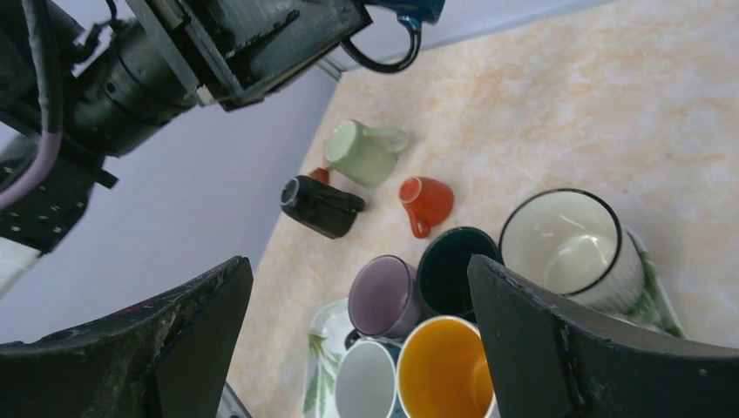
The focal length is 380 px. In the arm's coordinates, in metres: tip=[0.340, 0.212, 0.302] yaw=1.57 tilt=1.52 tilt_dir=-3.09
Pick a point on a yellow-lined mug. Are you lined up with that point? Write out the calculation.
Yellow-lined mug: at (444, 382)
Spot straight below the gripper: (589, 379)
Error right in the image ~ -0.098 m
Error up in the image ~ 0.000 m
Image right, in the arm's axes = (cos(yaw), sin(yaw)) = (cos(1.57), sin(1.57)) = (0.001, 1.000)
Image up, in the arm's axes = (-sin(yaw), cos(yaw)) = (-1.000, 0.001)
Move = error right * image right + error up * image up = -0.098 * (0.001, 1.000) + 0.000 * (-1.000, 0.001) = (0.000, -0.098) m
New position = tip + move = (0.340, 0.212) + (0.000, -0.098) = (0.340, 0.114) m
Distance to move = sqrt(0.000**2 + (-0.098)**2) = 0.098 m
Lined up (within 0.02 m)? 0.098 >= 0.02, so no
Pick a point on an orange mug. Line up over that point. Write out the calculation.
Orange mug: at (427, 195)
Spot straight below the gripper: (589, 379)
Error right in the image ~ -0.106 m
Error up in the image ~ 0.227 m
Image right, in the arm's axes = (cos(yaw), sin(yaw)) = (cos(1.57), sin(1.57)) = (0.001, 1.000)
Image up, in the arm's axes = (-sin(yaw), cos(yaw)) = (-1.000, 0.001)
Move = error right * image right + error up * image up = -0.106 * (0.001, 1.000) + 0.227 * (-1.000, 0.001) = (-0.227, -0.106) m
New position = tip + move = (0.340, 0.212) + (-0.227, -0.106) = (0.113, 0.106) m
Distance to move = sqrt((-0.227)**2 + (-0.106)**2) = 0.251 m
Already lined up (within 0.02 m)? 0.251 >= 0.02, so no
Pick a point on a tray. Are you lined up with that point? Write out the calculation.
Tray: at (650, 313)
Spot straight below the gripper: (589, 379)
Error right in the image ~ 0.063 m
Error up in the image ~ 0.039 m
Image right, in the arm's axes = (cos(yaw), sin(yaw)) = (cos(1.57), sin(1.57)) = (0.001, 1.000)
Image up, in the arm's axes = (-sin(yaw), cos(yaw)) = (-1.000, 0.001)
Move = error right * image right + error up * image up = 0.063 * (0.001, 1.000) + 0.039 * (-1.000, 0.001) = (-0.039, 0.063) m
New position = tip + move = (0.340, 0.212) + (-0.039, 0.063) = (0.301, 0.275) m
Distance to move = sqrt((-0.039)**2 + 0.063**2) = 0.074 m
Lined up (within 0.02 m)? 0.074 >= 0.02, so no
